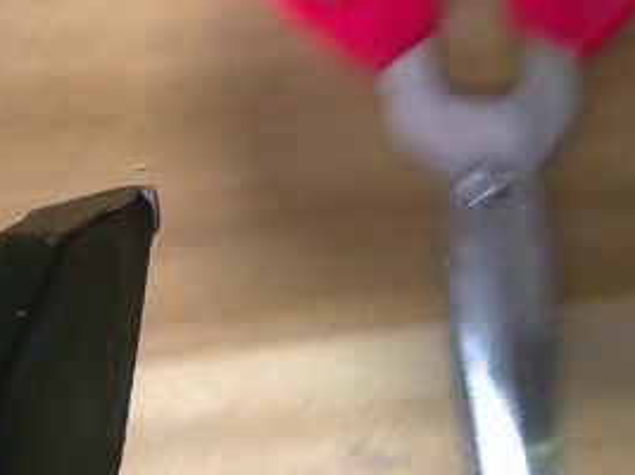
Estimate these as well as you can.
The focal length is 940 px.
the spot at pixel <495, 309> range from camera = 13.3cm.
the spot at pixel <381, 412> distance from viewpoint = 13.8cm.
camera-to-spot at pixel <598, 34> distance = 13.0cm.
the spot at pixel <346, 357> distance from lens = 13.9cm.
true distance the spot at pixel <381, 412> to the spot at pixel <598, 34> = 6.3cm.
